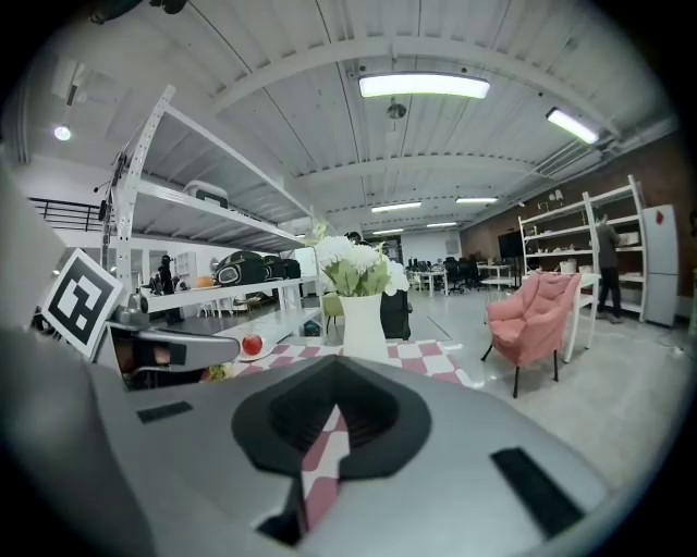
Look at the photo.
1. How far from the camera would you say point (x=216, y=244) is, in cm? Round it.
126 cm.
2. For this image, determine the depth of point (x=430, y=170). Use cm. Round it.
It's roughly 270 cm from the lens.
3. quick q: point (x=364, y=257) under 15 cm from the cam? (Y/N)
N
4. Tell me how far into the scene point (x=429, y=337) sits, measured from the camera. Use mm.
Its depth is about 2063 mm.
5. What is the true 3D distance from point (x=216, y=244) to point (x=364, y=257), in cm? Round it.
Approximately 154 cm.
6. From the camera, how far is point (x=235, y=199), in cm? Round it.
133 cm or so.
